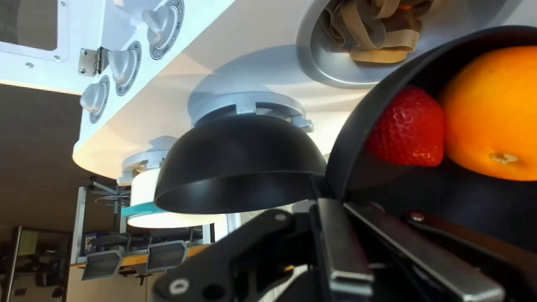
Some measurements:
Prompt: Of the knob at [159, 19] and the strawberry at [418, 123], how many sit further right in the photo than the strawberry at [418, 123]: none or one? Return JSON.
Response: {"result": "none"}

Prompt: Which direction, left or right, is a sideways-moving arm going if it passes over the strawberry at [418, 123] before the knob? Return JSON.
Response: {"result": "left"}

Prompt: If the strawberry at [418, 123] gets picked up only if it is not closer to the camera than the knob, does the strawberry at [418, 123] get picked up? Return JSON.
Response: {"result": "no"}

